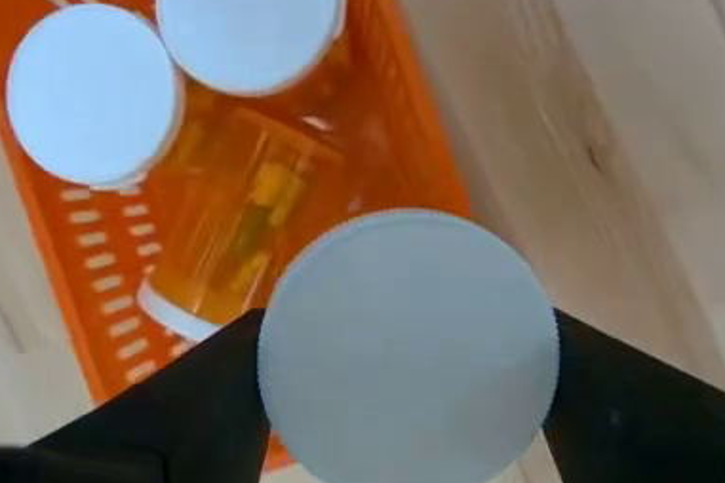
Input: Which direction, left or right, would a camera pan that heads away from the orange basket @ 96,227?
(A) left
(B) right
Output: B
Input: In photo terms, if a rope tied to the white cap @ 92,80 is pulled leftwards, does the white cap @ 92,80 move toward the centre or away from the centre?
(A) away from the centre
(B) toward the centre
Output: A
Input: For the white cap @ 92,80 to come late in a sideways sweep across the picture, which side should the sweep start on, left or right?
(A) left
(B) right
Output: B
